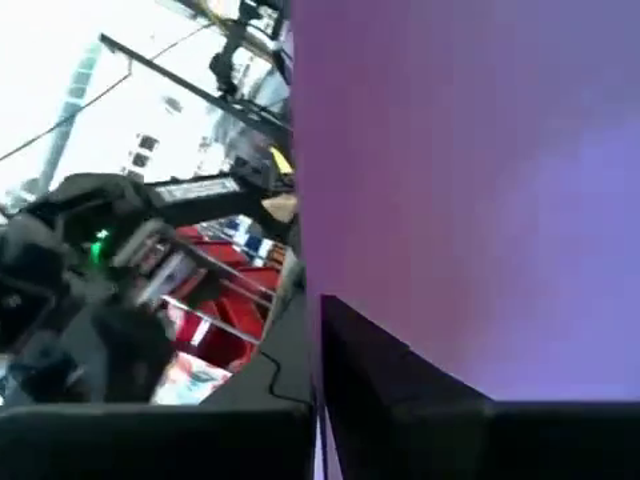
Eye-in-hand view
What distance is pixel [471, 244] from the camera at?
About 0.165 m.
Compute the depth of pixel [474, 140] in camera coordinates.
About 0.162 m.
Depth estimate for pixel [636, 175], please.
About 0.173 m.
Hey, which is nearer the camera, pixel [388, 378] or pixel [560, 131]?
Pixel [388, 378].
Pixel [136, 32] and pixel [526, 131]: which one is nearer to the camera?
Pixel [526, 131].
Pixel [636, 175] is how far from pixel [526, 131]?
About 0.047 m.
